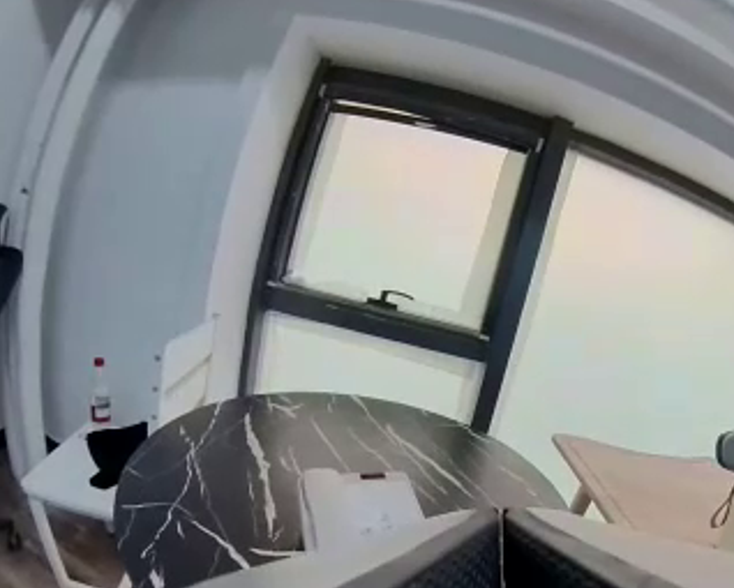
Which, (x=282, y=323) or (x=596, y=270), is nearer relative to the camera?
(x=596, y=270)

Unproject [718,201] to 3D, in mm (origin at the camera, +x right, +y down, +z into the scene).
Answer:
(1396, -460, 948)

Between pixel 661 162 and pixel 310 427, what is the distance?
1.521 meters

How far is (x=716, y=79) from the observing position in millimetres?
698

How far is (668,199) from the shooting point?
3.469ft

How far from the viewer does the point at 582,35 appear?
0.846m

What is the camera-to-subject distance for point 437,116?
123.6 cm

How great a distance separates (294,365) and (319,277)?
13.88 inches

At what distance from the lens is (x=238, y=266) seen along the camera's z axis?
1234 mm

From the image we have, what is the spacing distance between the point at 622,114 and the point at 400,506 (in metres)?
1.252

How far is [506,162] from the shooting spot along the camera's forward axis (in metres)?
1.219

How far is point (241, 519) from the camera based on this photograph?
1.457 feet

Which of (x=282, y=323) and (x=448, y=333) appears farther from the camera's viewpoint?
(x=282, y=323)

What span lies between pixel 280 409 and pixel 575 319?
1.059 m

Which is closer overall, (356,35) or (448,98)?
(356,35)

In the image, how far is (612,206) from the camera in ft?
3.680

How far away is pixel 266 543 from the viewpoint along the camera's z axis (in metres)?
0.406

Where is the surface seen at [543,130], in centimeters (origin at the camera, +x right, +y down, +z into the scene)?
(60.3, -63.4, 113.1)

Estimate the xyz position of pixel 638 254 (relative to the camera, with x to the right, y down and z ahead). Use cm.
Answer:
(103.9, -19.1, 109.2)

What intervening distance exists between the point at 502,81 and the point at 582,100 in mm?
278

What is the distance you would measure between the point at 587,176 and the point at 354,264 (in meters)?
0.970
